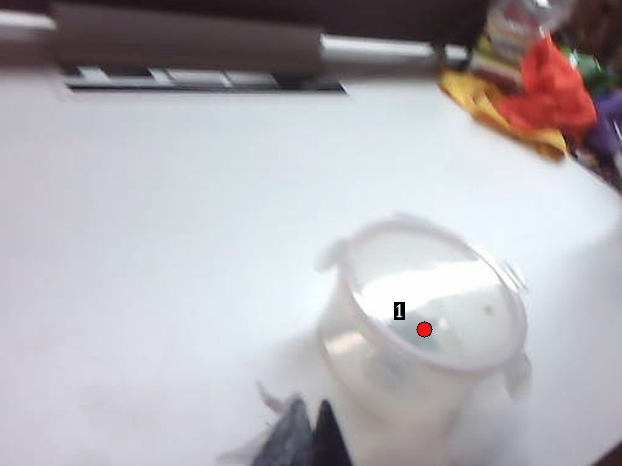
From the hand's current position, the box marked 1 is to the right.
